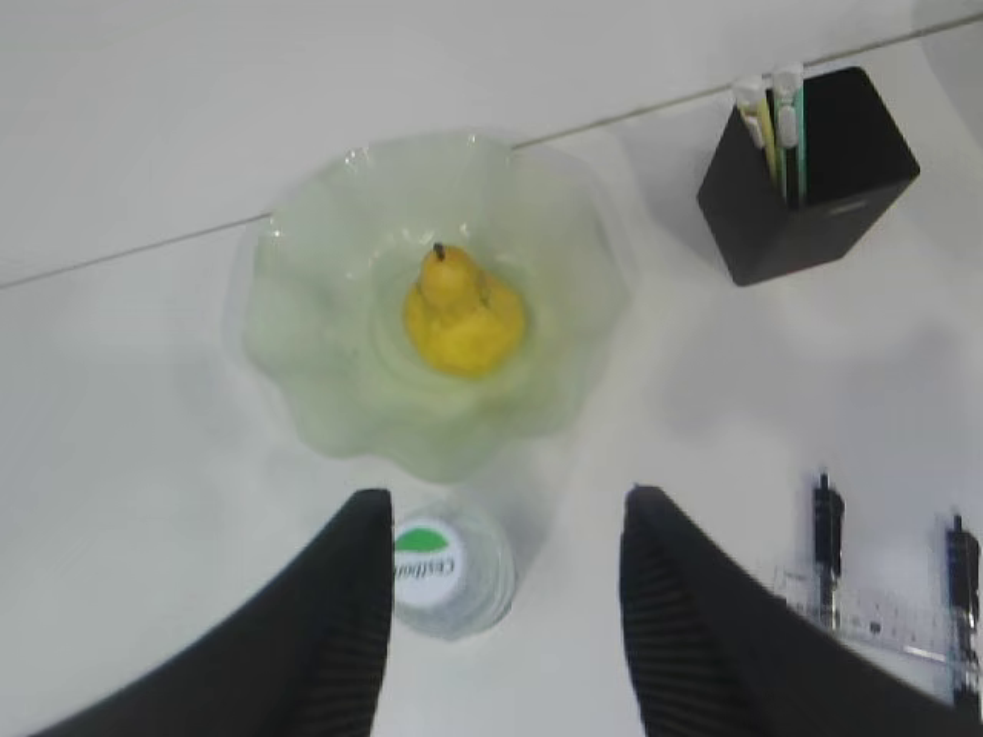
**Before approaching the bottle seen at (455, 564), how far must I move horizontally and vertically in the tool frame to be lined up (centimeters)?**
1.6 cm to the left, 9.6 cm down.

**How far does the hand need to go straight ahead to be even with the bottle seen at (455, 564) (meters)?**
0.121 m.

